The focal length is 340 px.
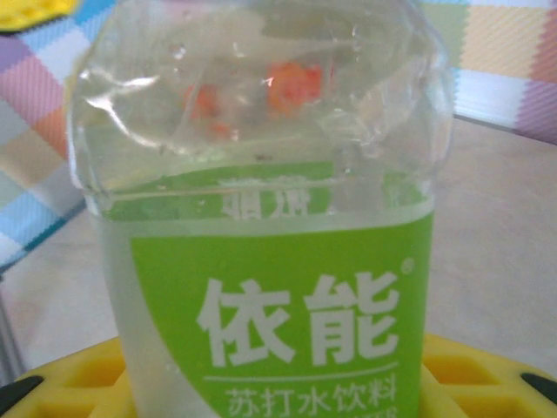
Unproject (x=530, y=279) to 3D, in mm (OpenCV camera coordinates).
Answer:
(274, 75, 362)

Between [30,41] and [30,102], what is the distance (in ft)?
0.323

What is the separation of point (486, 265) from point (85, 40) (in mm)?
723

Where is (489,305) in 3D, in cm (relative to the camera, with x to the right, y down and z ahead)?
(22.8, 10.1, 35.9)

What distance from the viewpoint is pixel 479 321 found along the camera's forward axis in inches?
13.87

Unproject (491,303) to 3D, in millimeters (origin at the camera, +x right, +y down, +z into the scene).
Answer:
(230, 99, 360)

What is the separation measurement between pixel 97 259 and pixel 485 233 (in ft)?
1.921

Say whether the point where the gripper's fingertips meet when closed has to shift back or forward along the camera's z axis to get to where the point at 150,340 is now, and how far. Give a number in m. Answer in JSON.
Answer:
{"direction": "back", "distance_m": 0.041}

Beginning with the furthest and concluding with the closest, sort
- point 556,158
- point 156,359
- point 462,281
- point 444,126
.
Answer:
point 444,126
point 556,158
point 462,281
point 156,359

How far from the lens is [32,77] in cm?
58.0

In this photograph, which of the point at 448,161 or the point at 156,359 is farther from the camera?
the point at 448,161

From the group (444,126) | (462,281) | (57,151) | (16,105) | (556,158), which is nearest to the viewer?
(462,281)

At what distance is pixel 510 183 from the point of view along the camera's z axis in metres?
0.441

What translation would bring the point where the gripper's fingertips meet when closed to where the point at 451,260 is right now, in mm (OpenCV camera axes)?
(207, 25, 308)

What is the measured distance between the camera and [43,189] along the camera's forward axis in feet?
2.179

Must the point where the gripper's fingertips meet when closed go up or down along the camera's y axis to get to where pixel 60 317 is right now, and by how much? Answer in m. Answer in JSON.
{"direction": "down", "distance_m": 0.131}

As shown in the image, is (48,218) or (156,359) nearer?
(156,359)

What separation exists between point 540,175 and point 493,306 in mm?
201

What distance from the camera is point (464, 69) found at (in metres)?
0.488

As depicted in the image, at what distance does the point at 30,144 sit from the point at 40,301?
283 millimetres

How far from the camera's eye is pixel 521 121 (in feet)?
1.580

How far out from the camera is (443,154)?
0.489m

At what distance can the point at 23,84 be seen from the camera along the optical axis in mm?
575

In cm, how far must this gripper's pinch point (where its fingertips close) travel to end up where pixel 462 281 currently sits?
36.1

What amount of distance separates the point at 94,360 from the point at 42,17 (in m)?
0.190

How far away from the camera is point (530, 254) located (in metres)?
0.379

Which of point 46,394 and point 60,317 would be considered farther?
point 60,317
